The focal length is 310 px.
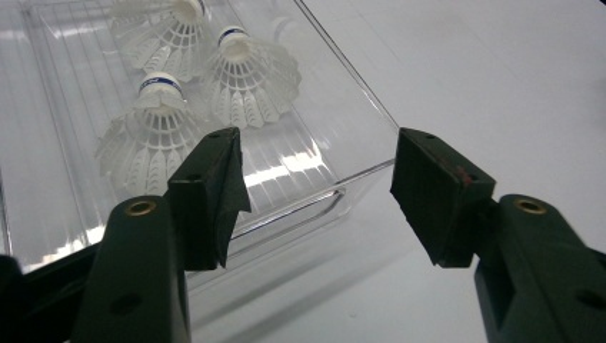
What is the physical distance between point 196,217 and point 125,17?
0.627 ft

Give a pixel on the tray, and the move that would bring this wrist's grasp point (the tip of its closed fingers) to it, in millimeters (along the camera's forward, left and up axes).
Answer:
(358, 143), offset (131, -37, 17)

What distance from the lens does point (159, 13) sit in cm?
22.9

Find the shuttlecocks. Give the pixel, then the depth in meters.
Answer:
(246, 82), 0.231 meters

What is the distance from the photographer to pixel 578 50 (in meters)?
0.37

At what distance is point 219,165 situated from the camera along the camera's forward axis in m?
0.09

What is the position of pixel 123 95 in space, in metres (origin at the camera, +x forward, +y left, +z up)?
(0.216, 0.126, 0.054)

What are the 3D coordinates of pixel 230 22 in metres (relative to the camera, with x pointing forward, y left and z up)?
(0.272, 0.064, 0.132)

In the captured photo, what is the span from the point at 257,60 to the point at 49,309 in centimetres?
19.5

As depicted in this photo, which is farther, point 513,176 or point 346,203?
point 513,176

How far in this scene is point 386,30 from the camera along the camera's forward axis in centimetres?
31.4

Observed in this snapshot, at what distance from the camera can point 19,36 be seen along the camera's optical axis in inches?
8.67

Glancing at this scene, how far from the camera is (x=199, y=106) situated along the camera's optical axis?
0.727 feet

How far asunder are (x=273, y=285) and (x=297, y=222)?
4.1 cm

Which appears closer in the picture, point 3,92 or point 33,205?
point 33,205

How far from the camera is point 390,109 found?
0.26 meters

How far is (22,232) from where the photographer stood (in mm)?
164

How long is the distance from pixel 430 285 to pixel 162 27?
264 mm

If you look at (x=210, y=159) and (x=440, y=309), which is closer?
(x=210, y=159)
